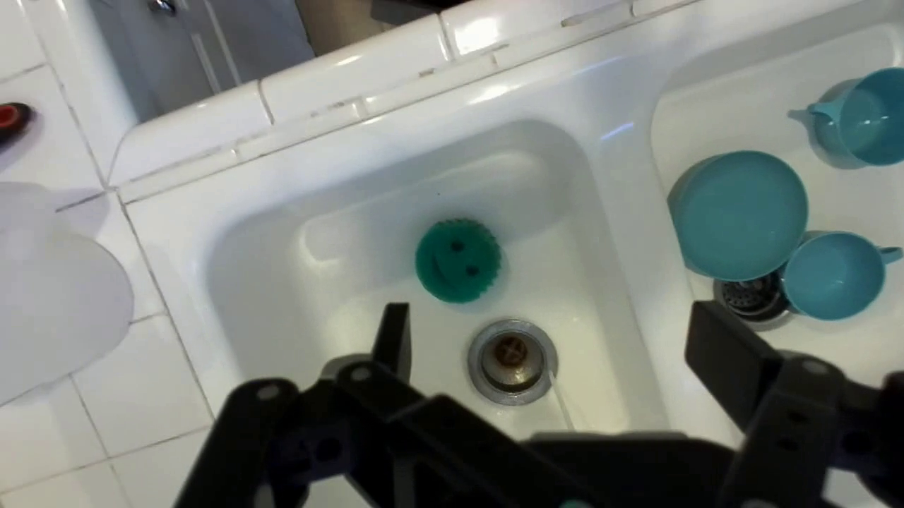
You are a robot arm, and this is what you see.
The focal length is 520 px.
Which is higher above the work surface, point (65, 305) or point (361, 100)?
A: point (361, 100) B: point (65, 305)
B
